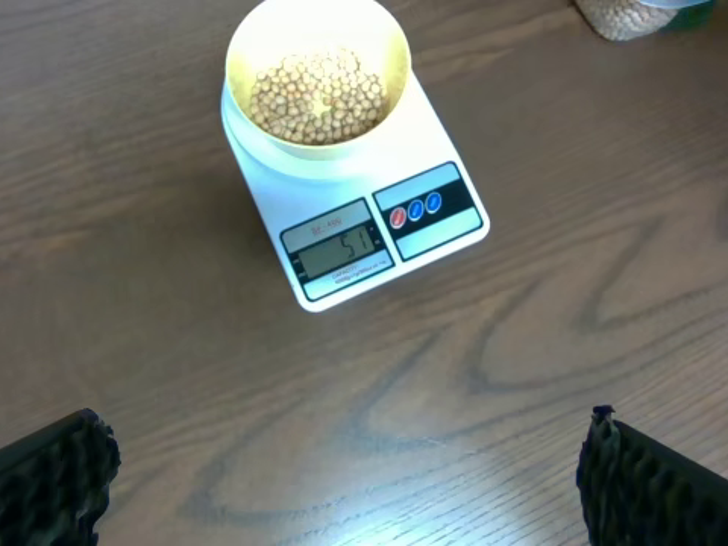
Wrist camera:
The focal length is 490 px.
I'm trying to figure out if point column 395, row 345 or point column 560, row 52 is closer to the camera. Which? point column 395, row 345
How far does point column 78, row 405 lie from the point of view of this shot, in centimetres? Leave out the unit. 33.5
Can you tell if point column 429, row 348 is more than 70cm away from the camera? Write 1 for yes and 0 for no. 0
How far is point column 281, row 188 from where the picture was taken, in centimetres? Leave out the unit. 35.4
